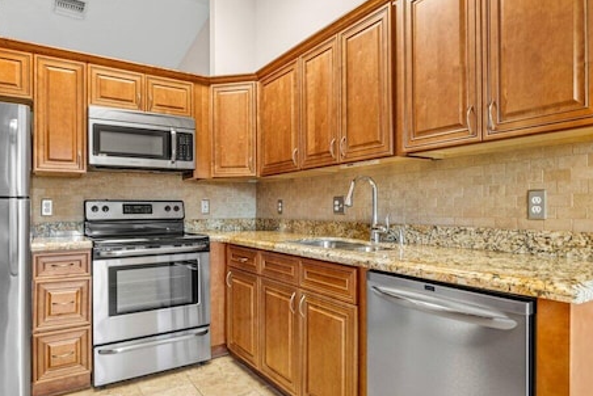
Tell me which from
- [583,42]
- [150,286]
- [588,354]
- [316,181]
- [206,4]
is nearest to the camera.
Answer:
[588,354]

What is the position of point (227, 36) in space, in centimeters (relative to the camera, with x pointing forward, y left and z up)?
(347, 59, 137)

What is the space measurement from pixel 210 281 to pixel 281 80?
58.5 inches

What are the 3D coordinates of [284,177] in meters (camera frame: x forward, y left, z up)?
(3.13, 0.10, 0.15)

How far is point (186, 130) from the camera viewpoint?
9.81ft

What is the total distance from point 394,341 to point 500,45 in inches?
46.8

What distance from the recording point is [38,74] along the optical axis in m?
2.51

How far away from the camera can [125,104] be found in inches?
111

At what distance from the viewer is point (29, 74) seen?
2.48 metres

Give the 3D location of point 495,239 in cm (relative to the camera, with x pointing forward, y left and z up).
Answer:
(187, -90, -19)

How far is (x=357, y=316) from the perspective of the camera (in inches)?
67.4

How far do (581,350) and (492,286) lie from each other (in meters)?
0.27

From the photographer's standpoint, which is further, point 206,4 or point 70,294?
point 206,4

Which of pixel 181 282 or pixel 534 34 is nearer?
pixel 534 34

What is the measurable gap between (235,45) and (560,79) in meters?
2.69

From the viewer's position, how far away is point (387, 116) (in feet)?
6.65

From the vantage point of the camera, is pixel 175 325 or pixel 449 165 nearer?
pixel 449 165

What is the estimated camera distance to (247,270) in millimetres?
2569

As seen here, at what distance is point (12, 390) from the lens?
6.60 ft

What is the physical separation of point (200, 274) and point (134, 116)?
1.19m

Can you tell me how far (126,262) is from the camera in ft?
8.00

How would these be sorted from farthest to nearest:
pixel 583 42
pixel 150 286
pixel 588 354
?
pixel 150 286
pixel 583 42
pixel 588 354

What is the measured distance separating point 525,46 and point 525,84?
0.44 feet
